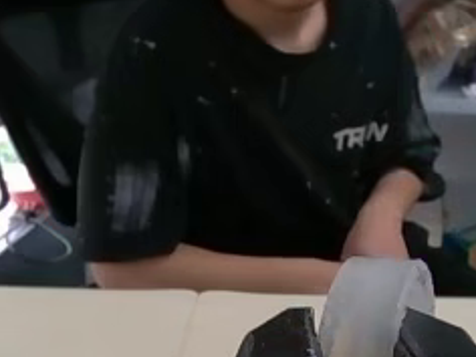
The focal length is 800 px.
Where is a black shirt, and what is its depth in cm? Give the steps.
Location: (232, 144)
Edges: (95, 110), (420, 104)
Apparent size = sqrt((420 - 95)^2 + (110 - 104)^2) = 325 px
True size: about 39.5 cm
Depth = focal length * true size / apparent size = 800 * 39.5 / 325 = 97.2 cm
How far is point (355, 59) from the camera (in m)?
0.923
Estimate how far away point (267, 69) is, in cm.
88.4
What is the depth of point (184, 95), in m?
0.873
